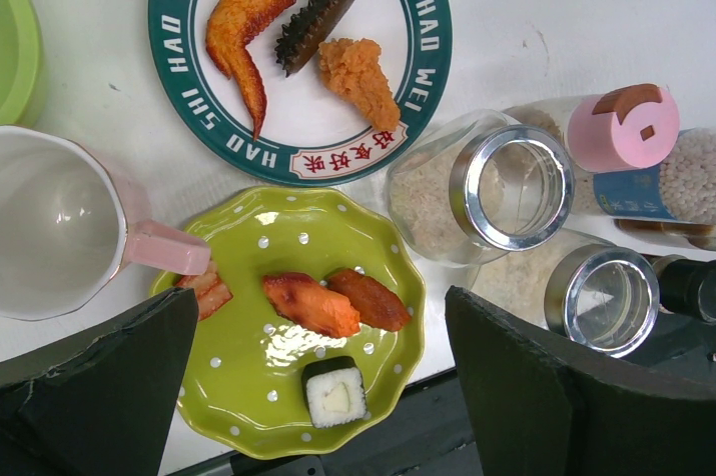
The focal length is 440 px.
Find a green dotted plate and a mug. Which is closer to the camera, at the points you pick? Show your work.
Green dotted plate: pixel (280, 230), depth ≈ 30.7 cm
Mug: pixel (29, 225), depth ≈ 25.3 cm
Comparison: 25.3 < 30.7
Closer to the camera: mug
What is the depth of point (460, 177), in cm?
22.9
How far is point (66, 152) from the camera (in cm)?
20.5
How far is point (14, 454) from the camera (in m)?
0.06
